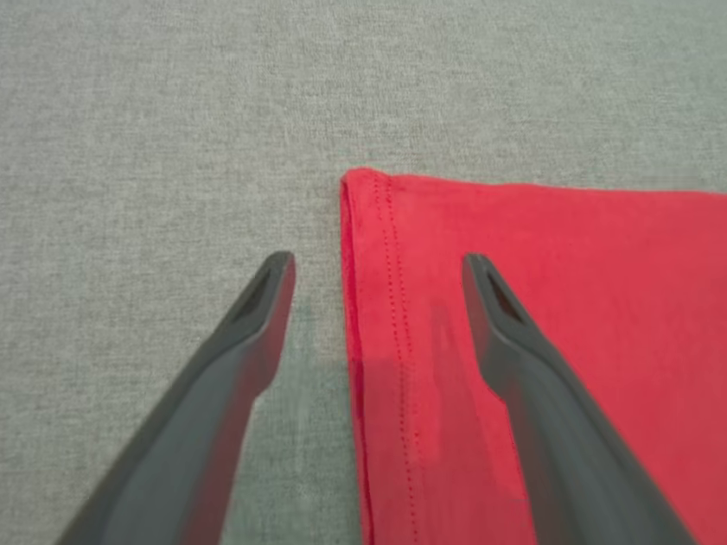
1. i need the depth for the spot at pixel (x=700, y=179)
Answer in metres.
0.186
2. Would you say the spot at pixel (x=592, y=293) sits under 0.1 metres away from the camera? Answer yes or no.
No
3. Quick sanity check: the spot at pixel (x=314, y=227) more than 0.38 metres out from the camera? Answer yes or no.
No
4. Let me check the distance from the spot at pixel (x=314, y=227) to the spot at pixel (x=11, y=487). Answer in metres.
0.126
5. Give me the depth of the spot at pixel (x=11, y=487). Answer in metres.
0.130
6. If I drew a straight line from the spot at pixel (x=417, y=405) to the spot at pixel (x=433, y=274), how long would it be, in metres?
0.047
